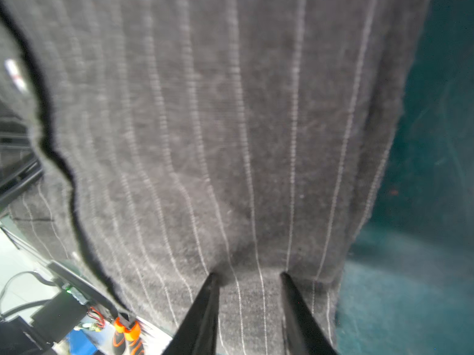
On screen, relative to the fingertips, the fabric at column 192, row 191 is higher.
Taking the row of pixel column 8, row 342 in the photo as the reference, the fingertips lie above it.
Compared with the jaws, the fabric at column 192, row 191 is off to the left.
